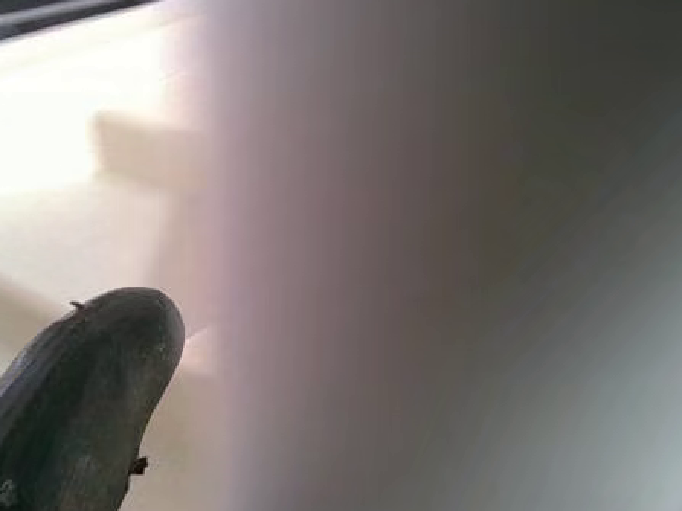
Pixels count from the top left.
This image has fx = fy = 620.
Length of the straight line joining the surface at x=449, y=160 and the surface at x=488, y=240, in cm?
0.9 cm
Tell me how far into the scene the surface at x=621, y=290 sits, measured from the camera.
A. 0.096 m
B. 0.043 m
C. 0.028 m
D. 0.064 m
D. 0.064 m
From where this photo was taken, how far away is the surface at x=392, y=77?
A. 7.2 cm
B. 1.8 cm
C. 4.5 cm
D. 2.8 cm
A. 7.2 cm
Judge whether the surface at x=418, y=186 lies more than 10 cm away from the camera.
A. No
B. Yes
A. No
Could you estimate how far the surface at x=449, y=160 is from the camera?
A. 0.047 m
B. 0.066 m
B. 0.066 m
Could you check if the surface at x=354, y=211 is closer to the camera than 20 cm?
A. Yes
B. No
A. Yes
